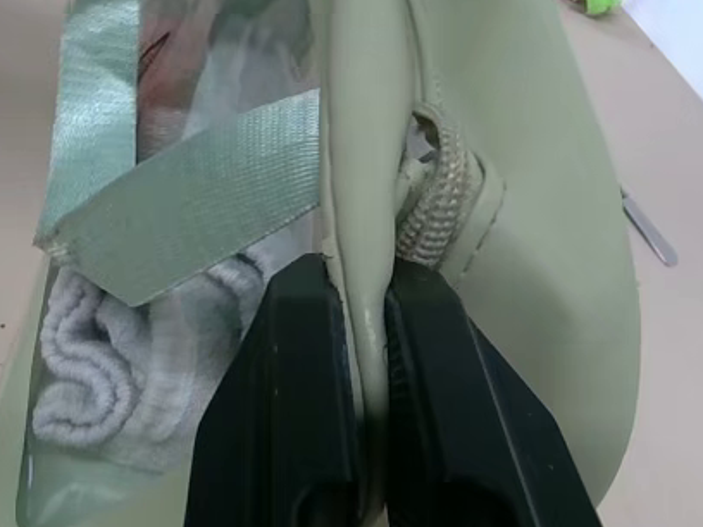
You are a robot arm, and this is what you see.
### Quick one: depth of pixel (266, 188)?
Approximately 9.9 cm.

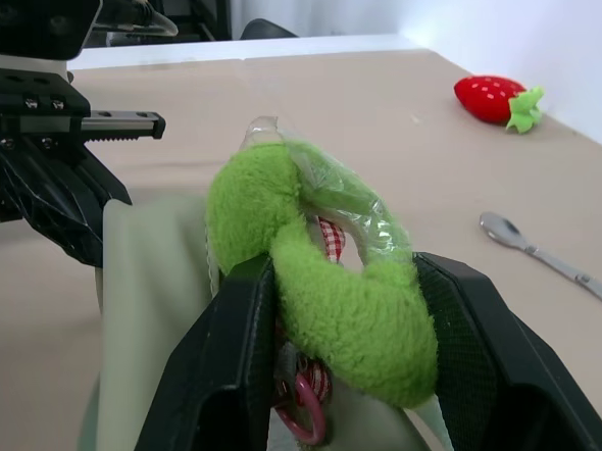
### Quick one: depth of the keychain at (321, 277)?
Approximately 8.0 cm.

